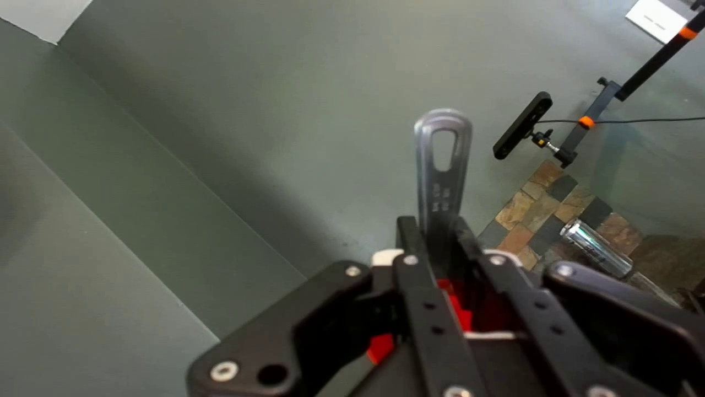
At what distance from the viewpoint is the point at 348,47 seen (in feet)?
3.48

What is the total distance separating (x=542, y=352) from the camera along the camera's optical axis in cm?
8.1

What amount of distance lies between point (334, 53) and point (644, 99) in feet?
2.46

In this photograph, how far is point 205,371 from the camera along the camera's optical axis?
0.08 meters

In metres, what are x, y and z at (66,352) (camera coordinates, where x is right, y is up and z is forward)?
(-0.447, -0.236, 0.626)

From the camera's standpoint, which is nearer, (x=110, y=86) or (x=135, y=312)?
(x=135, y=312)

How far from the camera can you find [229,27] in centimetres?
112.3

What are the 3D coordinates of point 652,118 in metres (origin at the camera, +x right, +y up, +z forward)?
(0.687, 0.187, 0.934)

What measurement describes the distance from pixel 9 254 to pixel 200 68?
68.4 cm

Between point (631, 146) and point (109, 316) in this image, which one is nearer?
point (109, 316)

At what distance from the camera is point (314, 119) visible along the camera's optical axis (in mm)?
1083

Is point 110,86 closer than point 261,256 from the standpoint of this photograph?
No

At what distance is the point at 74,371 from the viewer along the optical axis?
62.4 centimetres

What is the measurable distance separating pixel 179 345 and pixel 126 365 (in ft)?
0.31

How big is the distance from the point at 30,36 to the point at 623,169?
1.60 m

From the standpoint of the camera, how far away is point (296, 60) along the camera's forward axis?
1.09 metres

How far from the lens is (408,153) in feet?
3.42

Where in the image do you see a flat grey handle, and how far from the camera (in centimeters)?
(443, 189), 15.5 centimeters
